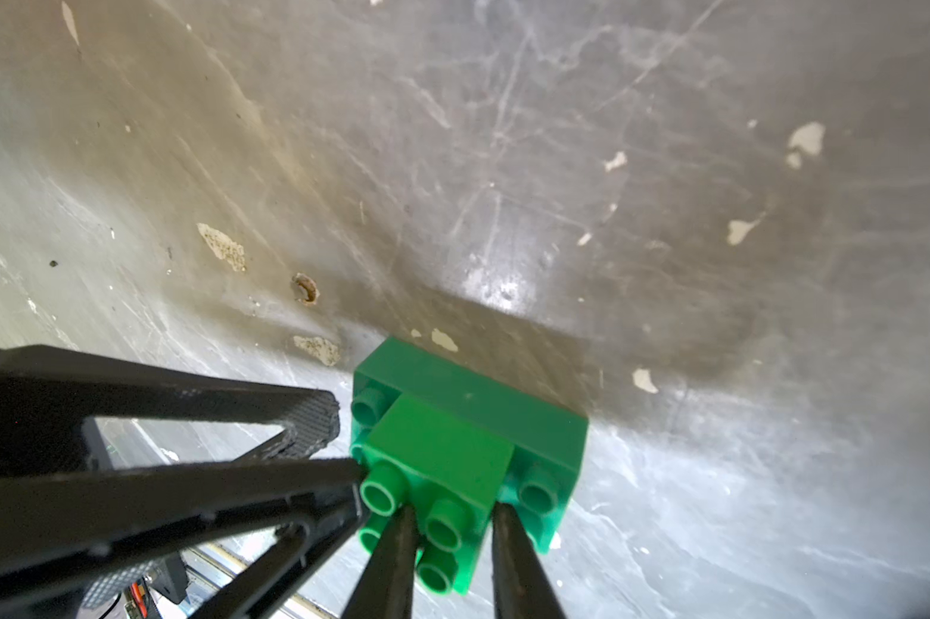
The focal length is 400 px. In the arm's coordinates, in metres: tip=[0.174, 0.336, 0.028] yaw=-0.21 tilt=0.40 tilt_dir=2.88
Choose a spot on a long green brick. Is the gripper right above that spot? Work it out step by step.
Long green brick: pixel (473, 396)
Spot straight below the gripper: (447, 526)
Error right in the picture ≈ -0.001 m
Error up in the picture ≈ 0.022 m
Picture right, in the arm's axes = (cos(yaw), sin(yaw)) = (cos(-0.21), sin(-0.21)) = (0.978, -0.208)
Picture up, in the arm's axes = (-sin(yaw), cos(yaw)) = (0.208, 0.978)
Move = error right × picture right + error up × picture up = -0.001 × (0.978, -0.208) + 0.022 × (0.208, 0.978) = (0.004, 0.022) m
Goal = tip + move = (0.174, 0.336) + (0.004, 0.022) = (0.178, 0.358) m
Distance to move = √(0.004² + 0.022²) = 0.022 m
Lined up (within 0.02 m)? 0.022 ≥ 0.02, so no
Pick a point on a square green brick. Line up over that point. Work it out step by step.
Square green brick: pixel (442, 450)
Spot straight below the gripper: (447, 526)
Error right in the picture ≈ -0.002 m
Error up in the picture ≈ 0.019 m
Picture right, in the arm's axes = (cos(yaw), sin(yaw)) = (cos(-0.21), sin(-0.21)) = (0.978, -0.208)
Picture up, in the arm's axes = (-sin(yaw), cos(yaw)) = (0.208, 0.978)
Move = error right × picture right + error up × picture up = -0.002 × (0.978, -0.208) + 0.019 × (0.208, 0.978) = (0.002, 0.019) m
Goal = tip + move = (0.174, 0.336) + (0.002, 0.019) = (0.176, 0.355) m
Distance to move = √(0.002² + 0.019²) = 0.019 m
Lined up before moving (within 0.02 m)? 0.019 < 0.02, so yes
